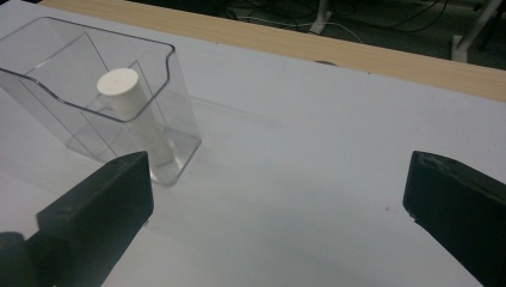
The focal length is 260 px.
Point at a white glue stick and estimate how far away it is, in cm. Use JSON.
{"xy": [118, 86], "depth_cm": 16.9}
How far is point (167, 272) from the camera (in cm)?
18.2
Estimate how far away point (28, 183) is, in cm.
23.0
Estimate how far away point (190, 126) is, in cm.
22.0
